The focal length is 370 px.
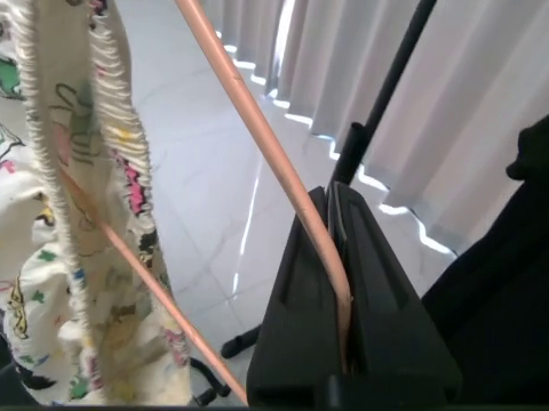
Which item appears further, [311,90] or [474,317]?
[311,90]

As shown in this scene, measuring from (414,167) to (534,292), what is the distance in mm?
1044

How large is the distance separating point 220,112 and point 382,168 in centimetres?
79.6

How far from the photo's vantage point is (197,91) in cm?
183.1

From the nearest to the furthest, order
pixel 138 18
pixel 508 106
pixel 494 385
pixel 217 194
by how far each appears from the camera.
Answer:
1. pixel 494 385
2. pixel 508 106
3. pixel 217 194
4. pixel 138 18

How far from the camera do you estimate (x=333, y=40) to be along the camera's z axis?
1.50m

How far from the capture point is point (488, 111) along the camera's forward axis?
1.13 m

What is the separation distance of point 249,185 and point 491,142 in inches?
34.69

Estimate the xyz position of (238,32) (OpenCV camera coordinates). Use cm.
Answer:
(-18.8, -92.8, 198.0)

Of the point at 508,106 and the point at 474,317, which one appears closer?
the point at 474,317

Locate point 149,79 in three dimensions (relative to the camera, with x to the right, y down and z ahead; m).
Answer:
(-0.609, -0.621, 1.842)

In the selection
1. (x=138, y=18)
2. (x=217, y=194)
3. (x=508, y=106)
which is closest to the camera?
(x=508, y=106)

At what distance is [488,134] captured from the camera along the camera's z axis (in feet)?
3.75

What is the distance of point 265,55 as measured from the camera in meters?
1.87

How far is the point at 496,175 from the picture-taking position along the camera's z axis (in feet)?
3.79

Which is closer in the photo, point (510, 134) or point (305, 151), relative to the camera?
point (510, 134)

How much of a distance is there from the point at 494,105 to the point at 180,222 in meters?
1.11

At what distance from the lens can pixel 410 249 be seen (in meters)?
1.41

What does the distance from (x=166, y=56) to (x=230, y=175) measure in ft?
2.96

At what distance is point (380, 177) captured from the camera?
62.29 inches

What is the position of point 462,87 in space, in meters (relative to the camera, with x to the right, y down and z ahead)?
(0.619, -0.390, 1.167)

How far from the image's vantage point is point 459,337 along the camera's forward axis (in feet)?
1.81

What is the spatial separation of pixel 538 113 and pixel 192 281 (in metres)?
1.15
